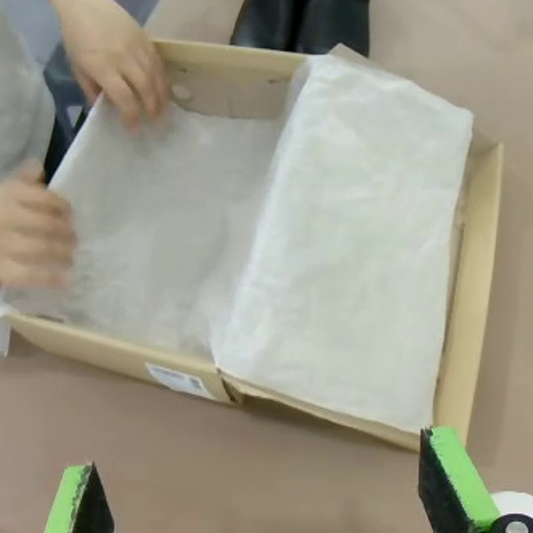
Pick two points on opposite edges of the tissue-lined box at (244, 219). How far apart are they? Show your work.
Physical size ~ 43.9 cm
Edges: (56, 174), (490, 279)
Apparent size = sqrt((490 - 56)**2 + (279 - 174)**2) = 447 px
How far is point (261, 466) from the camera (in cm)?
52.4
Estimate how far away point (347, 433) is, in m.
0.530
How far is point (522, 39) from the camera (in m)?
0.694
